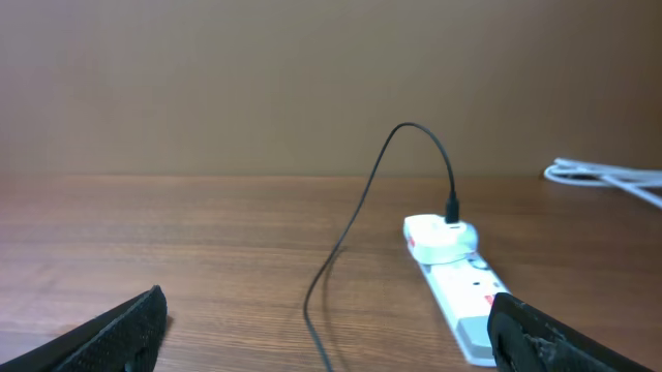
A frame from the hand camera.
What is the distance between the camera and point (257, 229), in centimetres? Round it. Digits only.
48
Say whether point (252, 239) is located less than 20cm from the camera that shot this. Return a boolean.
False
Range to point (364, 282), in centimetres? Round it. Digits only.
37
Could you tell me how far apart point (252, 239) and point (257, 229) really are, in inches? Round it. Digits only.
1
